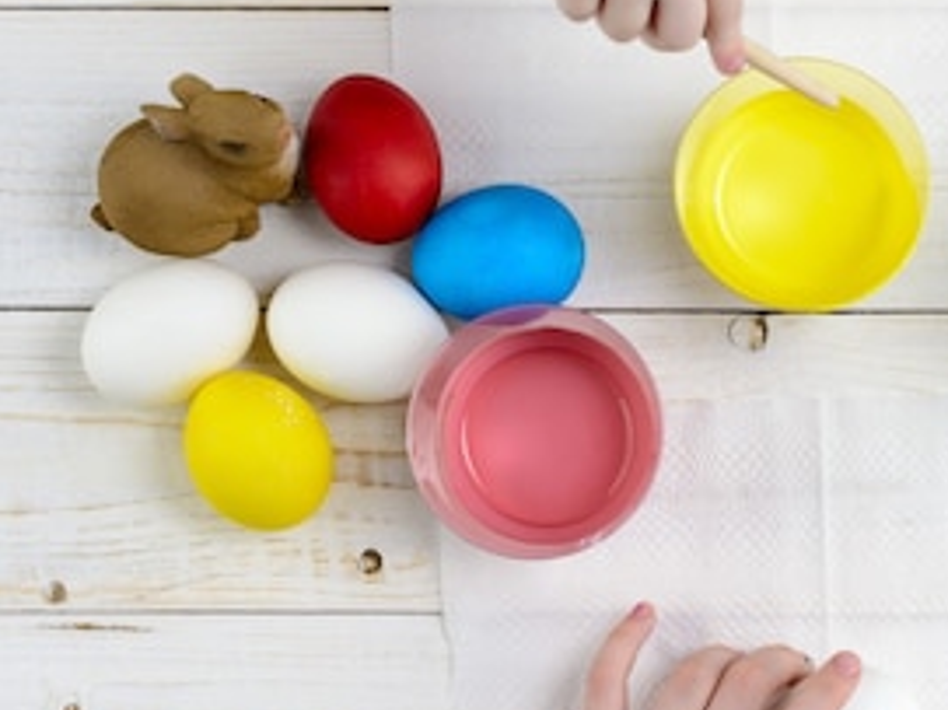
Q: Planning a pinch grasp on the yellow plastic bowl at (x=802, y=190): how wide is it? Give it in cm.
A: The yellow plastic bowl at (x=802, y=190): about 8.0 centimetres.
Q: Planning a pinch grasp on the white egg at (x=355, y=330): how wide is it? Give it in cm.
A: The white egg at (x=355, y=330): about 4.4 centimetres.
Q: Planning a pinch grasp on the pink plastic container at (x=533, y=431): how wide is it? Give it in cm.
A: The pink plastic container at (x=533, y=431): about 8.0 centimetres.
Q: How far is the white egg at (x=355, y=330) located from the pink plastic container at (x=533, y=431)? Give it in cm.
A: Roughly 6.7 centimetres.
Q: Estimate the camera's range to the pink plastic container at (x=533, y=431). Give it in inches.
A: Somewhere near 41.9 inches.
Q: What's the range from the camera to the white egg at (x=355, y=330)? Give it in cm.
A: That's 104.5 centimetres.
